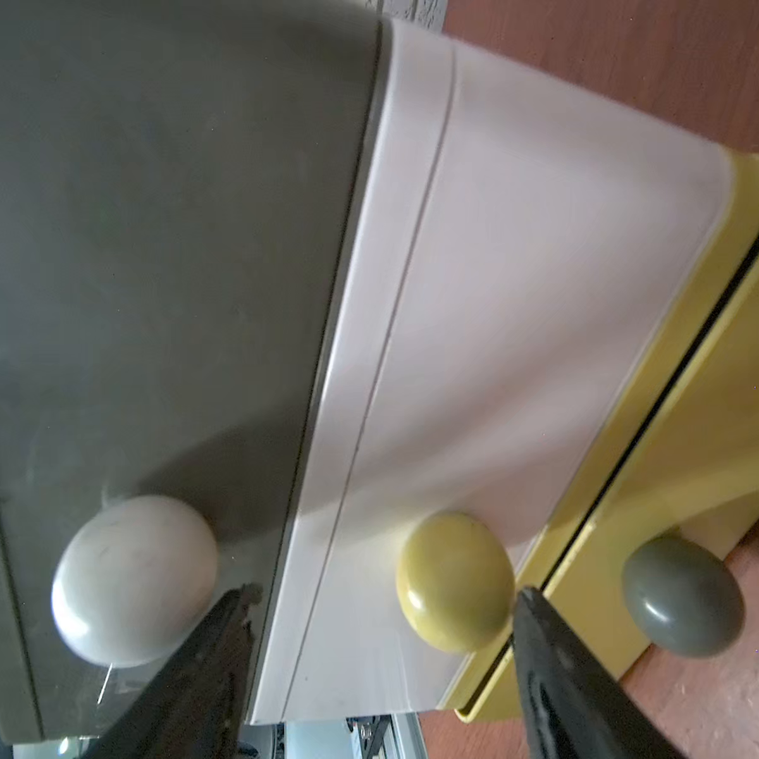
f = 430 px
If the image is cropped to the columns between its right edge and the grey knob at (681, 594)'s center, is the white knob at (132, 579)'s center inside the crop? No.
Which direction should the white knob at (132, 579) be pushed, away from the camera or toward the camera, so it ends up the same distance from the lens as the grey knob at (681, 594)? Away from the camera.
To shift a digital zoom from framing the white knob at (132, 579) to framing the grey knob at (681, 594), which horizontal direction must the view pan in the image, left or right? Right.
